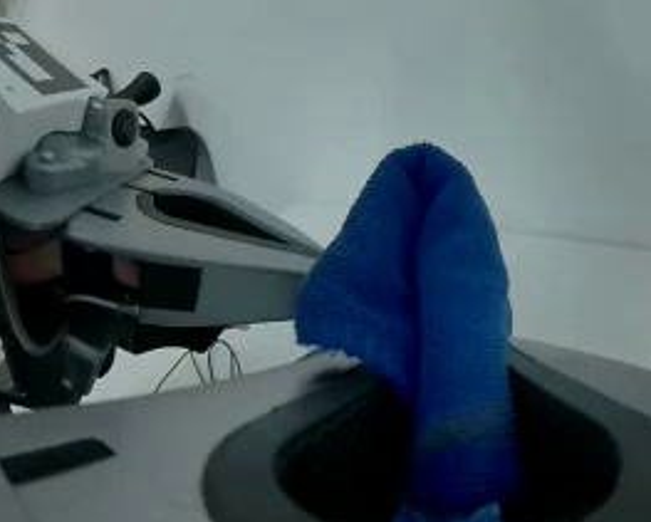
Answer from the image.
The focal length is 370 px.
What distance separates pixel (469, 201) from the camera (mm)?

98

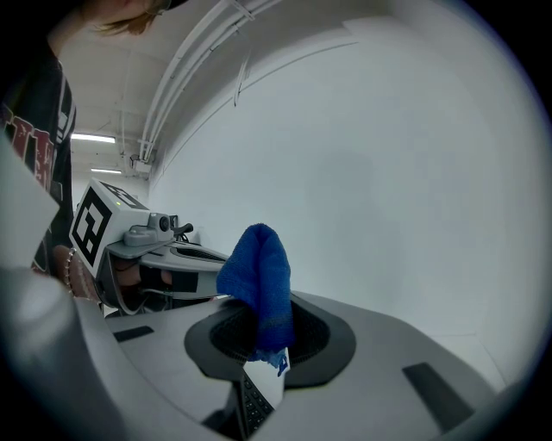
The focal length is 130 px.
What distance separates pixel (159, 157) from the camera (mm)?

1800

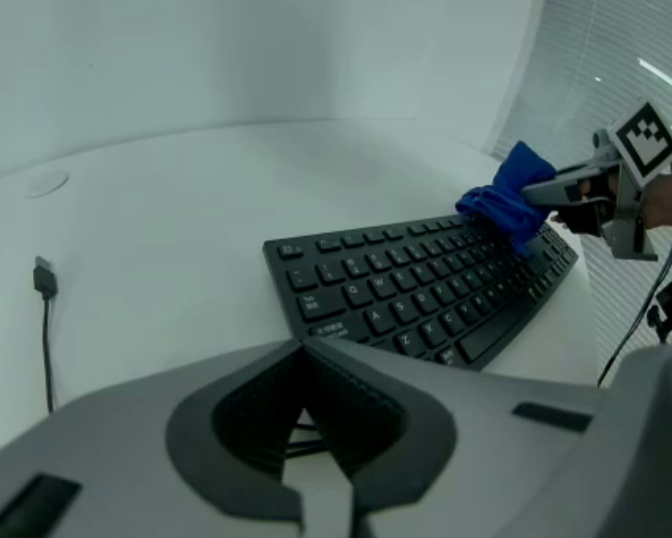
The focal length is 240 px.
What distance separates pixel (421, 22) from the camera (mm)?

439

